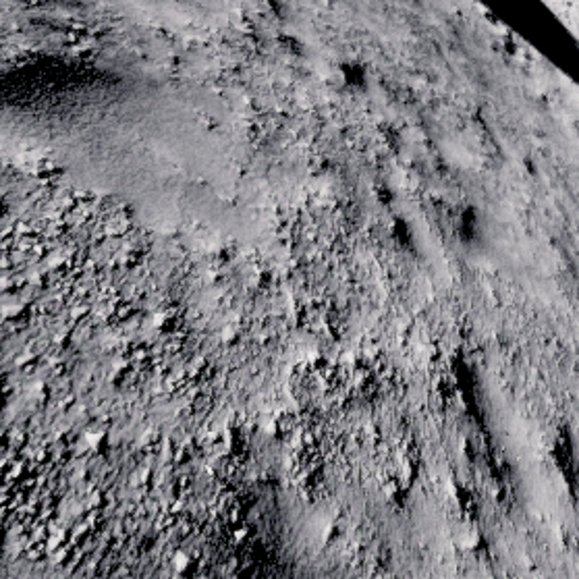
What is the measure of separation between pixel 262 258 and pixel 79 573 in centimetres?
189

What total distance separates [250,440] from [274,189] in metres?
1.83

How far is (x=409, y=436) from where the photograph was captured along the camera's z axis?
3693mm

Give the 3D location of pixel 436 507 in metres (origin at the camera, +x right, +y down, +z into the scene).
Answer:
(0.77, 1.09, 3.49)

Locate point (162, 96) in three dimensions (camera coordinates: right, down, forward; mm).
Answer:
(-745, -1186, 4045)

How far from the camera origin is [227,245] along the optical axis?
11.9 feet

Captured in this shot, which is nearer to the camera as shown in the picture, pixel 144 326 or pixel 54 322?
pixel 54 322

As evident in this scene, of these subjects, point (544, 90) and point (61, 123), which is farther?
point (544, 90)

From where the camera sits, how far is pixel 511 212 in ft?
24.4

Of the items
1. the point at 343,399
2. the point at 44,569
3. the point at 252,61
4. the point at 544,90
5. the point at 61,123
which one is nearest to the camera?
the point at 44,569

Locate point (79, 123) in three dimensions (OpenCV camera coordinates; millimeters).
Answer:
(-1017, -846, 3401)

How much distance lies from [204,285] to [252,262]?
1.41ft

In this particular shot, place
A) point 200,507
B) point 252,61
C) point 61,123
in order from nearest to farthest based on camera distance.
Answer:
point 200,507 → point 61,123 → point 252,61

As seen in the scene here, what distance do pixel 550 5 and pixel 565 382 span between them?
1845cm

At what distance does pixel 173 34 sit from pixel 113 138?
1475mm

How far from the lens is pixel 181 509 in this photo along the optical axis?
255cm

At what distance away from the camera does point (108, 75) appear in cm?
380

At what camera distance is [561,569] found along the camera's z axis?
387 cm

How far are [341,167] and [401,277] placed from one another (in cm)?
105

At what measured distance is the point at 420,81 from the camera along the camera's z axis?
831 centimetres

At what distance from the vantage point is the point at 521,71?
1410cm

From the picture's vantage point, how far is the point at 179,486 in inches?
104

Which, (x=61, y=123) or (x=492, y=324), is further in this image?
(x=492, y=324)
